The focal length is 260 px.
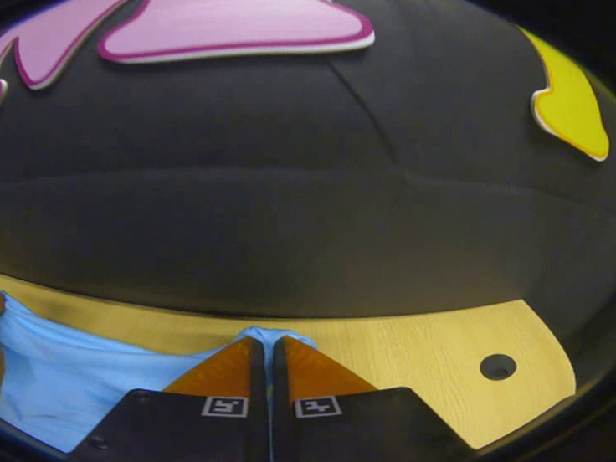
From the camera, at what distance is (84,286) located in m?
0.258

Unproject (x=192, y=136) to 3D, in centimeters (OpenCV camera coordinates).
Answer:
(-7.3, -7.3, 14.3)

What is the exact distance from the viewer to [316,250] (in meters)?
0.223

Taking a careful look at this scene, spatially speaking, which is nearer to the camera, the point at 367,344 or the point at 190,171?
the point at 190,171

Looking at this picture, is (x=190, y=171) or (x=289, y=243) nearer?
(x=190, y=171)

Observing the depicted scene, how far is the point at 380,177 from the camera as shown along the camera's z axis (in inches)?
6.96

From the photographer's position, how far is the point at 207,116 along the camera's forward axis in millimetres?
136

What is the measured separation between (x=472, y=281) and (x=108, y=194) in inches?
17.05

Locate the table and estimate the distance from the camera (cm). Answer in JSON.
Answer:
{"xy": [415, 350], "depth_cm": 26.6}

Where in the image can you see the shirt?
(63, 376)

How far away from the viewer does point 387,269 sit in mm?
248

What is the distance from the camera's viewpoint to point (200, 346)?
0.844 feet

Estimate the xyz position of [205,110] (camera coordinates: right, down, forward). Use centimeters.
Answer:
(-6.0, -8.9, 13.2)

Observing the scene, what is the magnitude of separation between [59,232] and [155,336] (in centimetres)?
19.8

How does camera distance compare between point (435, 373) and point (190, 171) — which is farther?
point (435, 373)

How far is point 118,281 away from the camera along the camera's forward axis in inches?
9.77

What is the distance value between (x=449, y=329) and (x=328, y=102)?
0.358 m

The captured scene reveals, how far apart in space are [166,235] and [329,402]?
200 mm

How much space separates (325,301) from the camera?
0.932 feet
